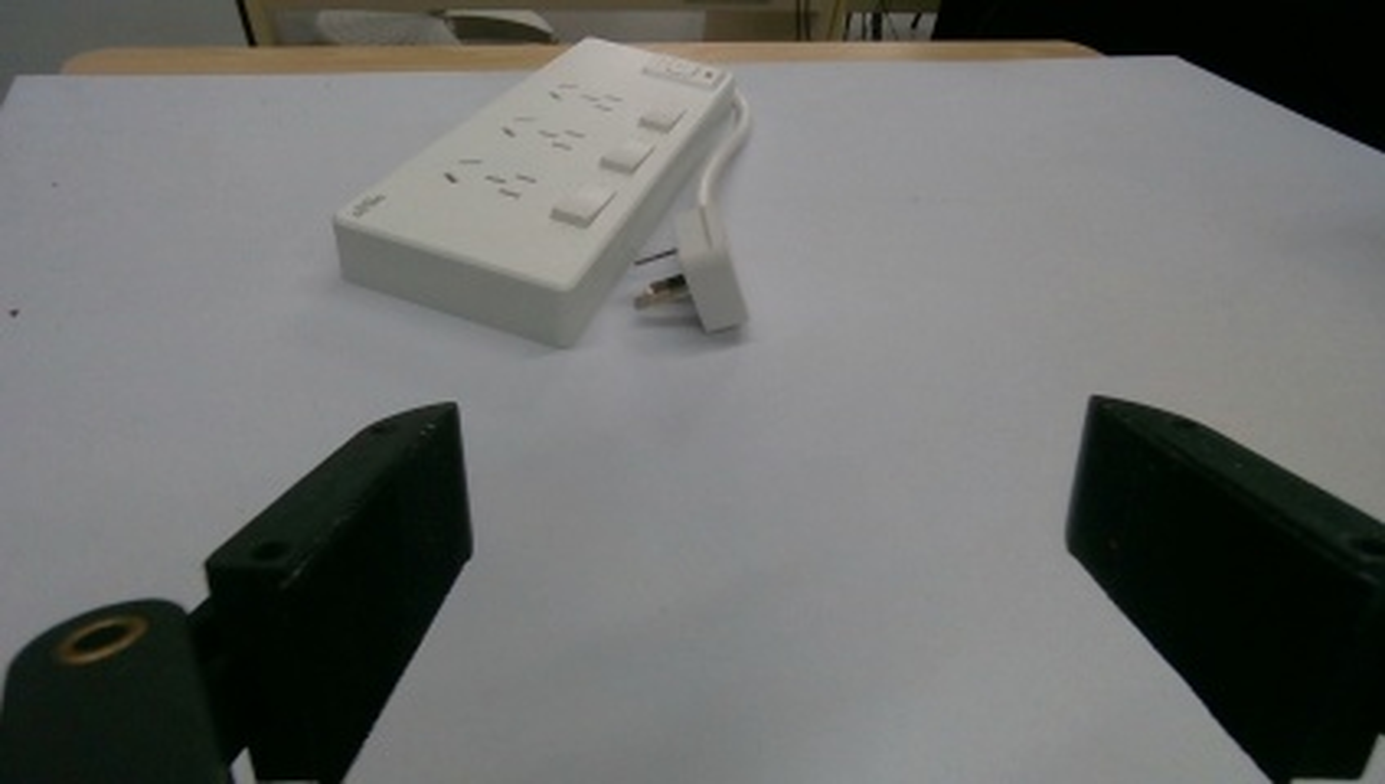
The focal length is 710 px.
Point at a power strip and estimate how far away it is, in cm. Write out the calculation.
Position in the image: (540, 187)
Endpoints: (367, 192), (716, 192)
Span in pixels = 716 − 367 = 349 px
Actual span ≈ 13.3 cm
Distance from the camera = focal length × actual span ÷ span in pixels = 710 × 13.3 ÷ 349 = 27.1 cm
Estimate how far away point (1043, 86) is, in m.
0.51
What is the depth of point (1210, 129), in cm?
49.9
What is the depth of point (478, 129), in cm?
29.0
